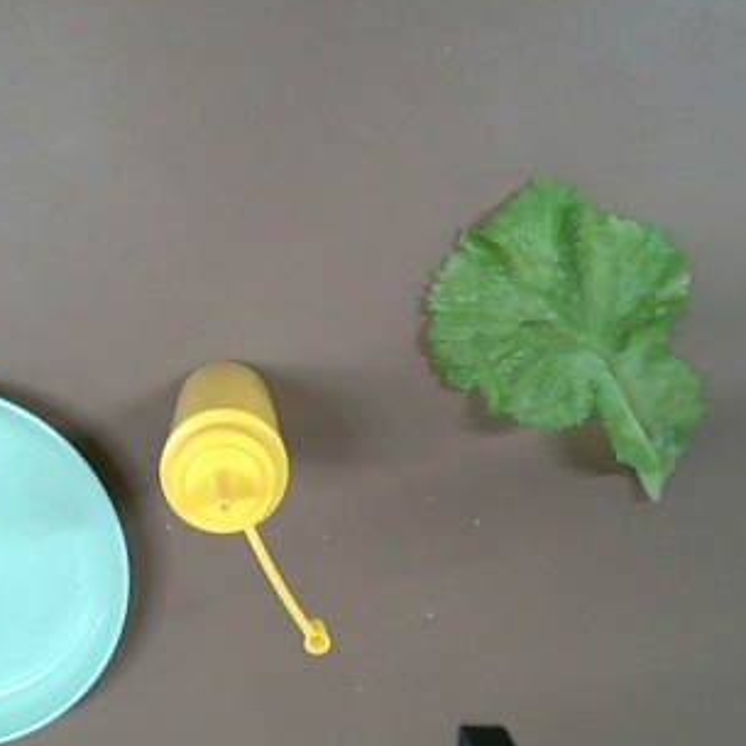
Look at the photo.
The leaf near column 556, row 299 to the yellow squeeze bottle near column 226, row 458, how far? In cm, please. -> 21.4 centimetres
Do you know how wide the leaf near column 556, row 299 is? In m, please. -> 0.143 metres
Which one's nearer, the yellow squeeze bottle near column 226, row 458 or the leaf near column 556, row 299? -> The yellow squeeze bottle
